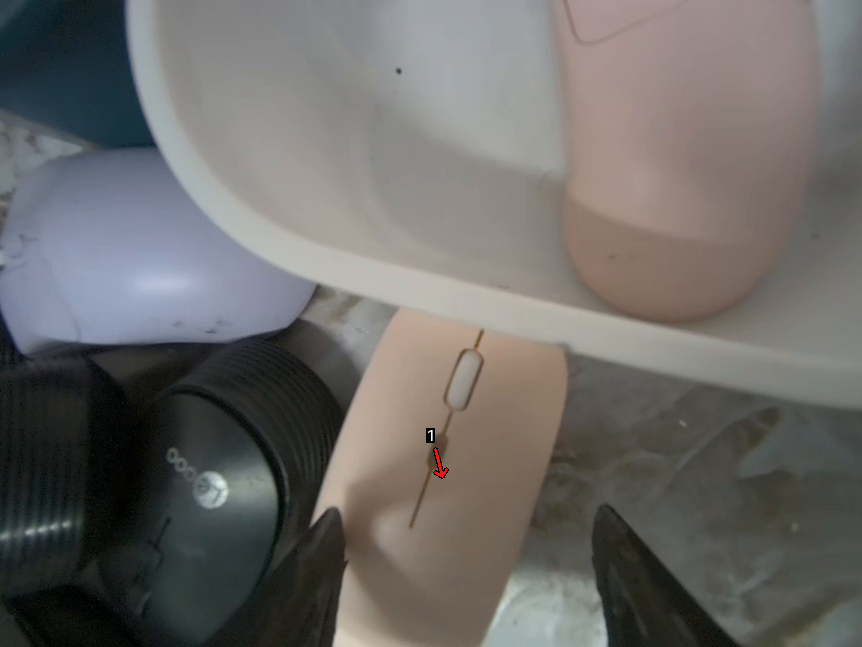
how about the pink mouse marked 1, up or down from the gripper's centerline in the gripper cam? up
